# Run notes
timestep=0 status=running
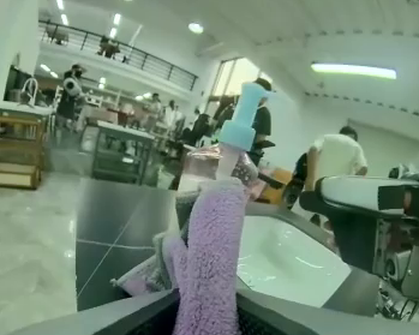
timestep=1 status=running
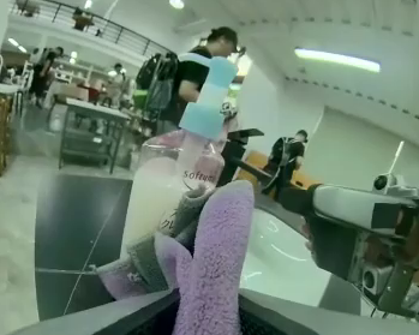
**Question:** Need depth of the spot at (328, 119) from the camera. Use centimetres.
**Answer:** Roughly 379 cm from the viewpoint.

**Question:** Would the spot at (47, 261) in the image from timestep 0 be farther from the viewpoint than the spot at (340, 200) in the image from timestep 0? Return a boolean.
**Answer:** true

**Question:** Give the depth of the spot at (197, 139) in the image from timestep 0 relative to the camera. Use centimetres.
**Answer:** It's roughly 317 cm from the lens.

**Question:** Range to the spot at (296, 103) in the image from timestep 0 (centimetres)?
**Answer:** 439 cm, roughly.

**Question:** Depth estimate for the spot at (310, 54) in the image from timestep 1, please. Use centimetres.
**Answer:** Roughly 228 cm from the viewpoint.

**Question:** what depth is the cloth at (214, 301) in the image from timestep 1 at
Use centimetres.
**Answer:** The cloth at (214, 301) in the image from timestep 1 sits about 7 cm away.

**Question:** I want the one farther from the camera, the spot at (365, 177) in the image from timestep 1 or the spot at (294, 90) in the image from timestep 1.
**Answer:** That's the spot at (294, 90) in the image from timestep 1.

